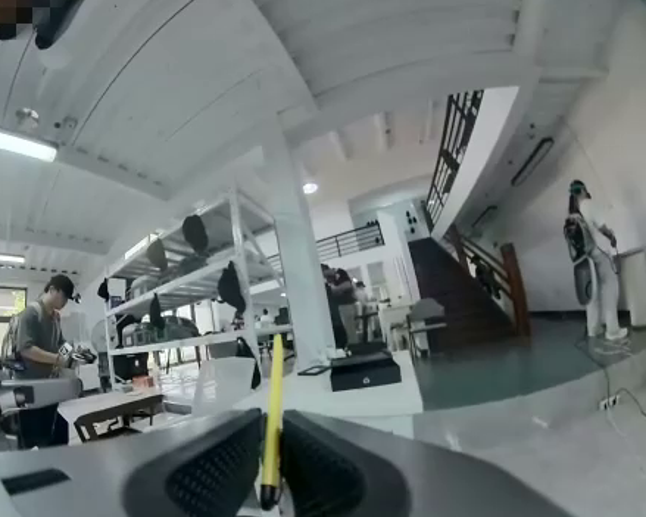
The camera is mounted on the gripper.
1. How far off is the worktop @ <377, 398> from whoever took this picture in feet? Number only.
1.8
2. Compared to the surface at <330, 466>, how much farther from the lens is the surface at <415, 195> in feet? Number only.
20.7
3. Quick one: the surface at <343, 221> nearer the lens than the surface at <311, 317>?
No
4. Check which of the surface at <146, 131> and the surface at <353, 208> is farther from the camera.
surface at <353, 208>
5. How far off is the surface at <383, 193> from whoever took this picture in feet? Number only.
21.6
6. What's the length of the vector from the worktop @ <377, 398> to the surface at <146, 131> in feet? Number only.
8.3
